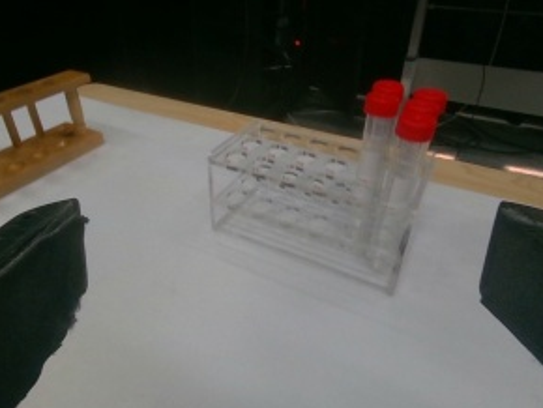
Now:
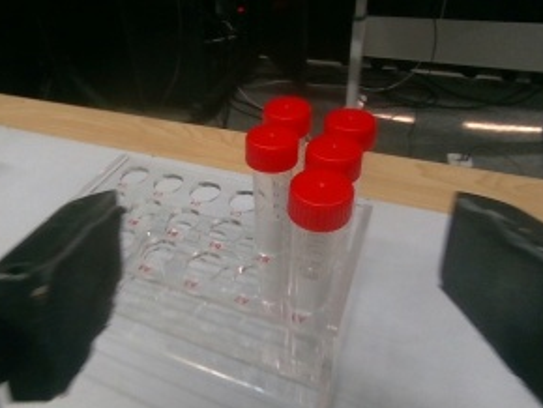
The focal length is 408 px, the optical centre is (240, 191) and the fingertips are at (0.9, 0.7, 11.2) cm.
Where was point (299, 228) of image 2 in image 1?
[400, 140]
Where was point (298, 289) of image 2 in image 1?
[392, 187]
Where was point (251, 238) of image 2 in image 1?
[342, 184]
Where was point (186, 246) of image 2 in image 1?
[296, 185]
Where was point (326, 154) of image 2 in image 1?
[418, 106]
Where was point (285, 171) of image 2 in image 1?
[389, 117]
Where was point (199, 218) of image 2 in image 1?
[303, 172]
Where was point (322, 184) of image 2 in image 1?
[418, 118]
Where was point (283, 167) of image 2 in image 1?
[389, 114]
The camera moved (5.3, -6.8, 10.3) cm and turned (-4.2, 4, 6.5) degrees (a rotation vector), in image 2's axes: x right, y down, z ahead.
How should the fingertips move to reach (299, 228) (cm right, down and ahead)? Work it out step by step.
Same point in image 1: (400, 140)
Lens distortion: small
With the camera's turn undone = (400, 140) rotated by (4.2, -4, -6.5) degrees = (362, 95)
Parallax in y = 95 - 228 = -133 px
Pixels from centre = 95 - 191 = -96 px
Depth = (focal length × move down - pixels from centre × move ahead) / parallax = (408 × (-6.8) - (-96) × 10.3) / (-133) = (-2774.4 - (-988.8)) / (-133) = -1785.6 / (-133) = 13.4 cm
Right of the camera = (x - centre x) × depth / focal length = (299 - 240) × 13.4 / 408 = 1.9 cm
Down from the camera = (y - centre y) × depth / focal length = (228 - 191) × 13.4 / 408 = 1.2 cm
Offset = (right, down, depth) - fingertips = (1.9, 1.2, 13.4) - (0.9, 0.7, 11.2) = (1.0, 0.5, 2.2) cm
If I closed now, would that point be between the fingertips? no
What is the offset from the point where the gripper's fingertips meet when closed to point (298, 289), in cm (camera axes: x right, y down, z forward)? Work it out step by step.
Same point in image 1: (392, 187)
Lens distortion: small
With the camera's turn undone = (392, 187) rotated by (4.2, -4, -6.5) degrees = (358, 142)
Parallax in y = 142 - 289 = -147 px
Pixels from centre = 142 - 191 = -49 px
Depth = (focal length × move down - pixels from centre × move ahead) / parallax = (408 × (-6.8) - (-49) × 10.3) / (-147) = (-2774.4 - (-504.7)) / (-147) = -2269.7 / (-147) = 15.4 cm
Right of the camera = (x - centre x) × depth / focal length = (298 - 240) × 15.4 / 408 = 2.2 cm
Down from the camera = (y - centre y) × depth / focal length = (289 - 191) × 15.4 / 408 = 3.7 cm
Offset = (right, down, depth) - fingertips = (2.2, 3.7, 15.4) - (0.9, 0.7, 11.2) = (1.3, 3.0, 4.2) cm
If I closed now, would that point be between the fingertips? no
